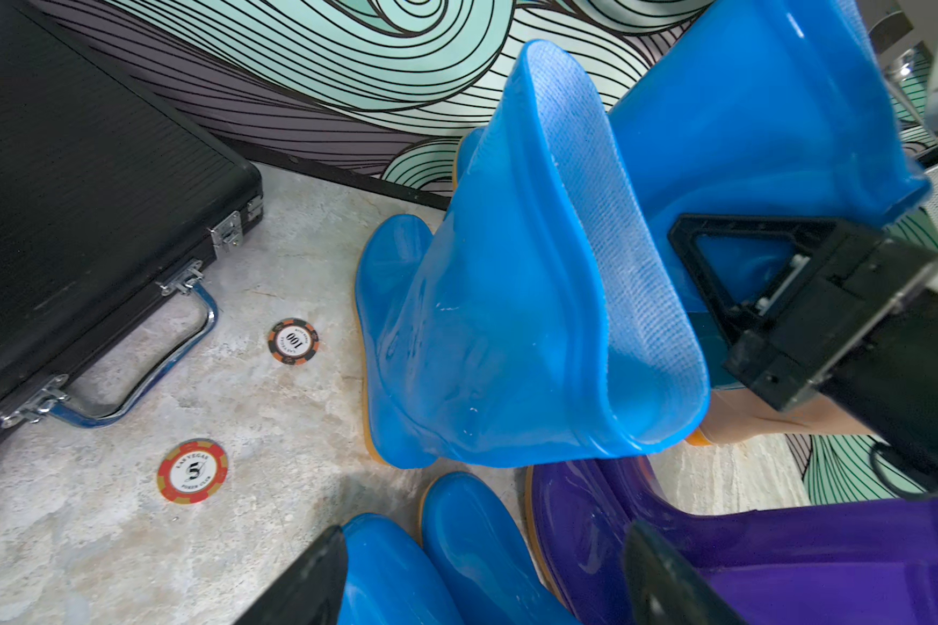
If you had to point to where the orange-and-black poker chip seen at column 291, row 336 is, would you point left or right of centre? Answer: Left
If I drag the orange-and-black poker chip seen at column 291, row 336 straight away from the blue boot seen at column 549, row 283, which way does it move in the image, left or right? Answer: Left
If a robot cleared objects in order of distance from the camera, farthest first, would the orange-and-black poker chip seen at column 291, row 336 be cleared before the blue boot? Answer: Yes
If the camera photo were rotated 180 degrees, which side of the blue boot would the red poker chip seen at column 194, row 466 appear on: right or left? Answer: Right
If the metal handle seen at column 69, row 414 slid straight away from the gripper, which way would it move across this image, left or right? Answer: Left
Moving at the same steady speed straight from the camera, which could the gripper reach last, the red poker chip seen at column 194, row 466 or the blue boot? Answer: The red poker chip
